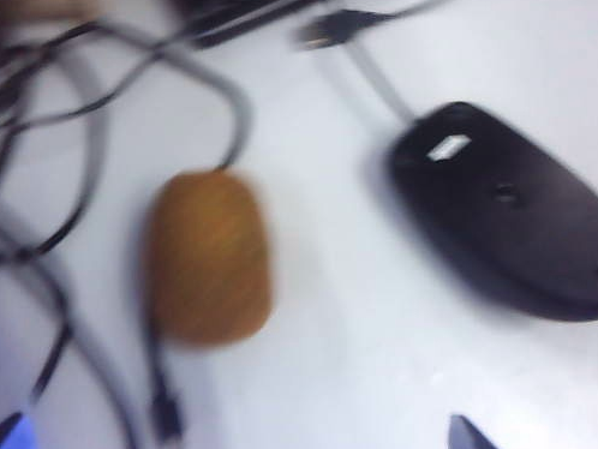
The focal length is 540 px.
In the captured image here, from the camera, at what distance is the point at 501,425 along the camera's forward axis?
0.228 m

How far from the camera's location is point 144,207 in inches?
10.00

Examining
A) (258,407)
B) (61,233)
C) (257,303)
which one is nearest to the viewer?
(257,303)

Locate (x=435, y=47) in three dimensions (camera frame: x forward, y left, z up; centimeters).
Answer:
(28.4, -7.1, 9.3)

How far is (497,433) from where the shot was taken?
0.227m

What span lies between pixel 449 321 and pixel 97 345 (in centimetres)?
15.1

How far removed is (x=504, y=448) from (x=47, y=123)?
0.253 m

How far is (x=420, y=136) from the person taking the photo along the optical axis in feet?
0.789

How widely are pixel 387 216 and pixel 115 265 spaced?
0.413 feet

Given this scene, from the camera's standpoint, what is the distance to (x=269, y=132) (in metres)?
0.267

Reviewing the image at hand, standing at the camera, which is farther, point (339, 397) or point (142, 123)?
point (142, 123)

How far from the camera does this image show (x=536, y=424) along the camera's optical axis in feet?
0.748

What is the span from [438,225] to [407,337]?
2.00 inches

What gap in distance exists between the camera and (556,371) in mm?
235

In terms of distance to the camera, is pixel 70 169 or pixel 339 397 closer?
pixel 339 397

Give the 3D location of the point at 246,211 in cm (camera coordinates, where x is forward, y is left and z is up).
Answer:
(20.4, 2.0, 0.5)

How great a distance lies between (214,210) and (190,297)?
32 millimetres

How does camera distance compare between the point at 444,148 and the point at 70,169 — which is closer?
the point at 444,148

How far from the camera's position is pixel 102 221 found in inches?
9.89

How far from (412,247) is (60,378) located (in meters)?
0.162

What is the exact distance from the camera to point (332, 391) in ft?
0.755

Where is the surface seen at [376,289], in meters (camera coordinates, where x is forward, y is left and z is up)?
(0.244, -0.034, -0.029)

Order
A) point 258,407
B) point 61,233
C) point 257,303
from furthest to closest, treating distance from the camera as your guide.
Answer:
point 61,233 > point 258,407 > point 257,303
